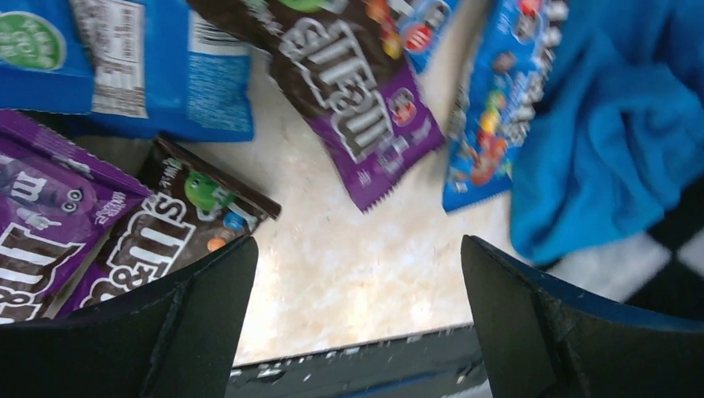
Measured against the purple packet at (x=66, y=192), the blue bag at (x=172, y=64) falls to the right in the image.
In this shot, the vertical image direction of the purple packet with respect to the blue bag at (x=172, y=64) is down.
